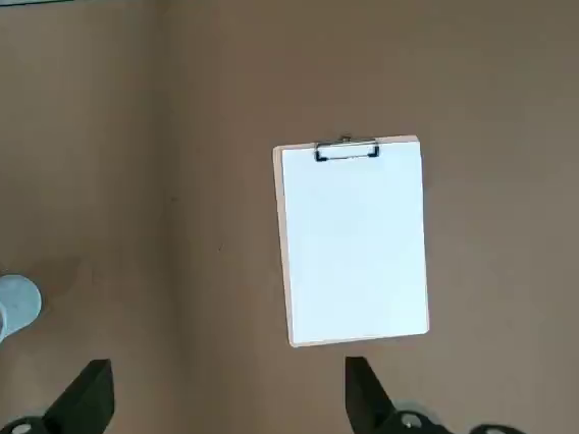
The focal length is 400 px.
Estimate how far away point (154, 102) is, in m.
0.584
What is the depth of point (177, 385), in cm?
60.9
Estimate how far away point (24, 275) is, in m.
0.593
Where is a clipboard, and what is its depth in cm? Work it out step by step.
Pixel: (349, 194)
Edge pixels: (345, 135), (362, 339)
Apparent span = sqrt((362 - 345)^2 + (339 - 135)^2) = 205 px
True span: about 31.5 cm
Distance = focal length * true span / apparent span = 400 * 31.5 / 205 = 61.5 cm
